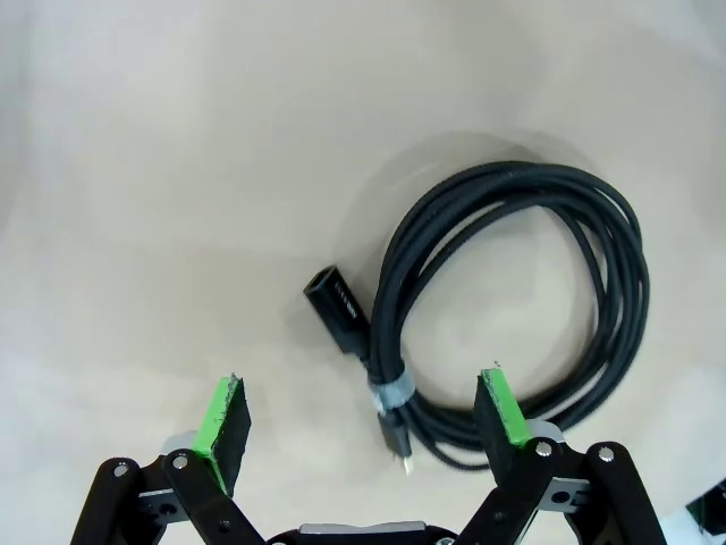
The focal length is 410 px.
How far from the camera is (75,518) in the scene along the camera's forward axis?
0.581 ft

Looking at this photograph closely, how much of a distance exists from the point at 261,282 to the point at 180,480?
0.084m

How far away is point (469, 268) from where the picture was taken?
16.4 centimetres

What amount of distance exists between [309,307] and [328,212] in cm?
3.7

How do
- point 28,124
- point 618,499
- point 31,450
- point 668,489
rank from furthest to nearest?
1. point 668,489
2. point 31,450
3. point 28,124
4. point 618,499

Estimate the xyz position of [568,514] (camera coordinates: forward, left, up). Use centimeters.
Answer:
(9.2, -5.8, -6.6)

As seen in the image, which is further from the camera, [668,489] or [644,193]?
[668,489]

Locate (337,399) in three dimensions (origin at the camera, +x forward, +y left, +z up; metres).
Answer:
(0.172, 0.011, -0.052)

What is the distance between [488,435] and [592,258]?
0.097 meters

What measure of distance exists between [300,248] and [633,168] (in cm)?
15.9

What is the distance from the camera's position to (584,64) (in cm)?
14.6

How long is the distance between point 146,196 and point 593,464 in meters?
0.170

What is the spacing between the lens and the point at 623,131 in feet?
0.513

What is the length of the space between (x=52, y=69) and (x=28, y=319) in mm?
110

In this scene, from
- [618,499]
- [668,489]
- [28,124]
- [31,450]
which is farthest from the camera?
[668,489]

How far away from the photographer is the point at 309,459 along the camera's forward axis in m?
0.180

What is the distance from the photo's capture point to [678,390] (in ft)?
0.689

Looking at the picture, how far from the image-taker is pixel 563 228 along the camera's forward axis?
0.165 m

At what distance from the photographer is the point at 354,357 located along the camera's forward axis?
168 mm

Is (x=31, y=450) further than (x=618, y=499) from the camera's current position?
Yes

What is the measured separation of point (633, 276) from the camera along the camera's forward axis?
0.528 ft

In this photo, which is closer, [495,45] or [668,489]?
[495,45]

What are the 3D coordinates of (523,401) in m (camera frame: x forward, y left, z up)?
(0.187, -0.080, -0.060)
